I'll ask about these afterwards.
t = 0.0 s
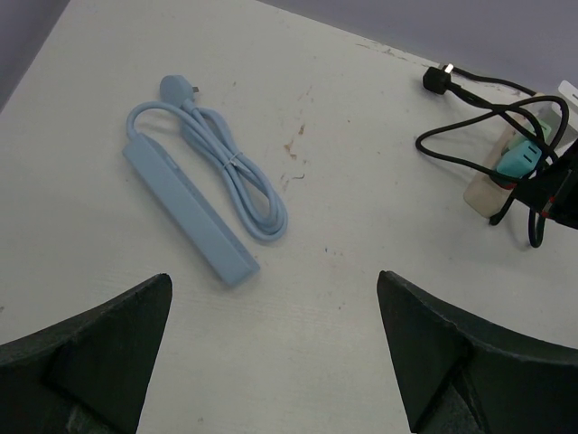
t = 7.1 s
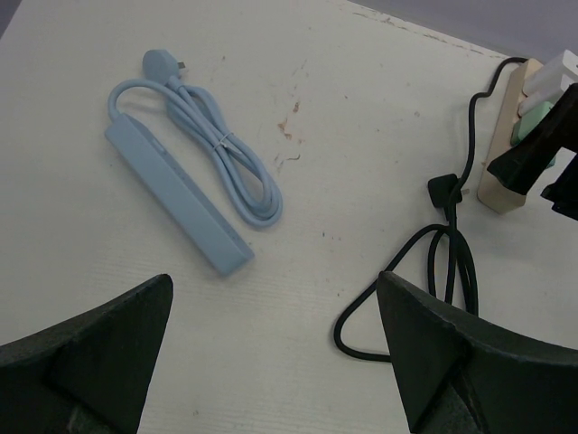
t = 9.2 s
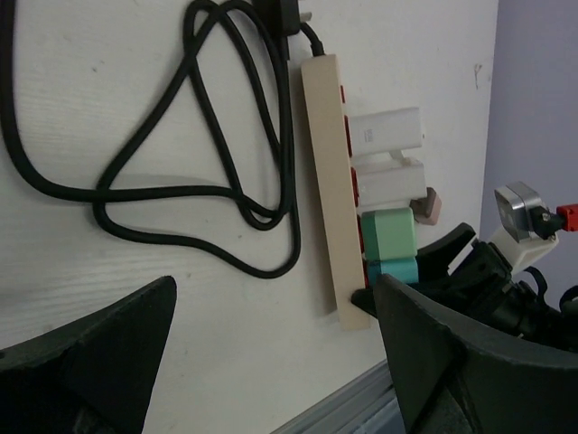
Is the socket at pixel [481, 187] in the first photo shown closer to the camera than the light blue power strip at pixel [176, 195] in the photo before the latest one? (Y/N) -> N
